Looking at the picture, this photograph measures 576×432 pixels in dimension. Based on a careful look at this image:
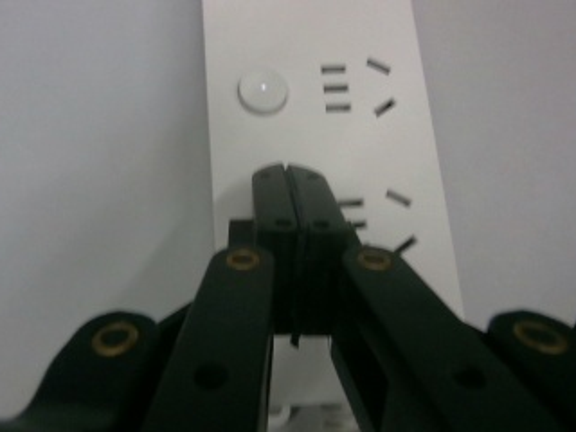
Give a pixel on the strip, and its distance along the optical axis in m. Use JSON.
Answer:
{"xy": [326, 135], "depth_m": 0.117}

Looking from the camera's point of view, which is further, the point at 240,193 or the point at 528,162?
the point at 528,162

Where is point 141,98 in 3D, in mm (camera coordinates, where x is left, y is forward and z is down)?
(56, 144, -45)

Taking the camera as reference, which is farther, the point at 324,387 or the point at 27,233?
the point at 27,233

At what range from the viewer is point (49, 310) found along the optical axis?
0.125 m

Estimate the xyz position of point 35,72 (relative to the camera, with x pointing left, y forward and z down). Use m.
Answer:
(0.096, 0.141, -0.055)

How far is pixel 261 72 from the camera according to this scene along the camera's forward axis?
0.382ft

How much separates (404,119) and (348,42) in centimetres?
3.0

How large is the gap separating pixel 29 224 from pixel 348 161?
4.34 inches

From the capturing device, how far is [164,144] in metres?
0.141

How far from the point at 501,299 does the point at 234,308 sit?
0.119 metres

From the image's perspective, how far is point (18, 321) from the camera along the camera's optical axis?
0.123m

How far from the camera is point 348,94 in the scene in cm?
12.0

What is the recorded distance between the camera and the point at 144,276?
131 millimetres

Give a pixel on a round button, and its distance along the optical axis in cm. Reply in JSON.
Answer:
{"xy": [263, 90], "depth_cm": 11.5}

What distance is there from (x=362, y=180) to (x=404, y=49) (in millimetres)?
46

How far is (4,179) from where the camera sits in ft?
0.432

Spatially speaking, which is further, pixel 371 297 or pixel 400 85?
pixel 400 85

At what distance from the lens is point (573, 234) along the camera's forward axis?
15.4cm
